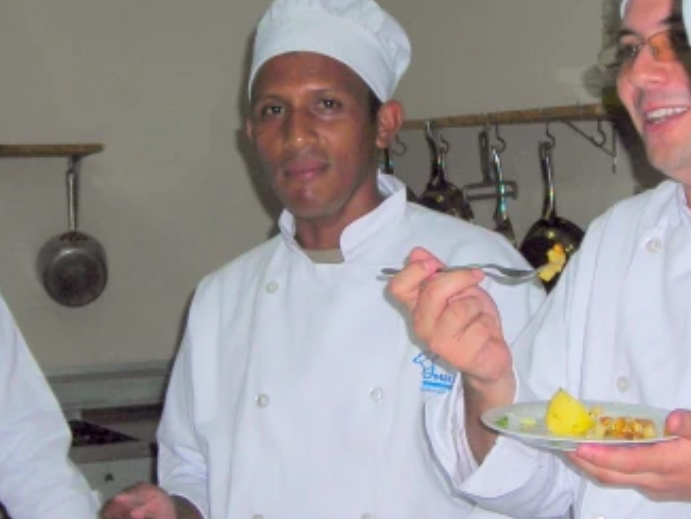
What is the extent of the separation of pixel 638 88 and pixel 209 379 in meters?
0.94

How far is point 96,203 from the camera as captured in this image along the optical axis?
4120mm

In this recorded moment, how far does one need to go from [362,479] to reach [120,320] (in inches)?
83.9

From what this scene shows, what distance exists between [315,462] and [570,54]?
1.39m

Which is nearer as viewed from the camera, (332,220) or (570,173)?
(332,220)

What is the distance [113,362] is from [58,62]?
0.86m

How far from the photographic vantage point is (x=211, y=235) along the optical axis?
4267 mm

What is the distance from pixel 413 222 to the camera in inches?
91.6

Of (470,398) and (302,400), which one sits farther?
(302,400)

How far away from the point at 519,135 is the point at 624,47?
1547 millimetres

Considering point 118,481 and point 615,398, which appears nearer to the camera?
point 615,398

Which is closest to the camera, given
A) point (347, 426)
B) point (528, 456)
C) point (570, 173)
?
point (528, 456)

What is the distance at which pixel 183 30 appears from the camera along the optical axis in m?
4.21

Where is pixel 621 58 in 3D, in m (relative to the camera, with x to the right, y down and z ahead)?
(0.35, -0.25, 1.83)

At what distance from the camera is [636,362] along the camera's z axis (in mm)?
1787

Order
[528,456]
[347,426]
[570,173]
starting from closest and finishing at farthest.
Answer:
1. [528,456]
2. [347,426]
3. [570,173]

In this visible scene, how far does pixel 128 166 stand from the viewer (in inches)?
164

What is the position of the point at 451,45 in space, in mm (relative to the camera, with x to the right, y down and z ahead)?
(265, -533, 3624)

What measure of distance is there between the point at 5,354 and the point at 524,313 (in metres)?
1.02

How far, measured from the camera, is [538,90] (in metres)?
3.30

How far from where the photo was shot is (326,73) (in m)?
2.26

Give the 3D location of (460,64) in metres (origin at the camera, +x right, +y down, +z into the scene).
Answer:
(0.28, -0.48, 3.59)

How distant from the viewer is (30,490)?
255 cm
